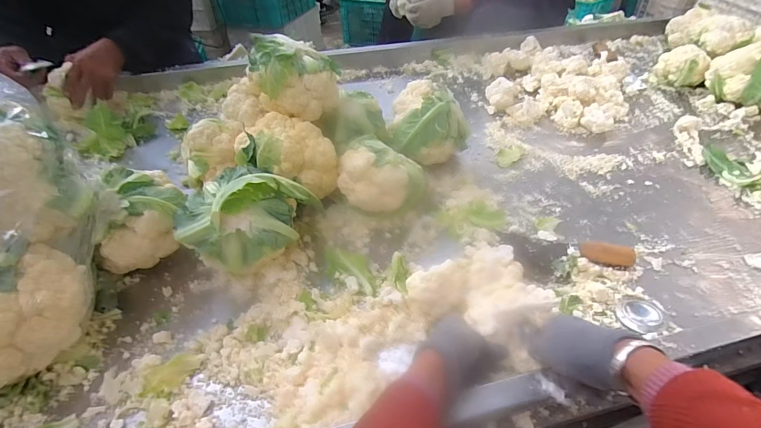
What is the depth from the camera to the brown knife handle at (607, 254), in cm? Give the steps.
Opposite edges: (579, 249), (636, 259)
Real size across the view: about 9.6 cm
Apparent size = sqrt((636 - 579)^2 + (259 - 249)^2) = 58 px
Focal length: about 390 px
Depth = focal length * real size / apparent size = 390 * 9.6 / 58 = 64.6 cm
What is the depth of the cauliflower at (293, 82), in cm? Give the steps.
Opposite edges: (247, 73), (339, 73)
Real size across the view: about 16.6 cm
Apparent size = 339 - 247 = 92 px
Depth = focal length * real size / apparent size = 390 * 16.6 / 92 = 70.4 cm
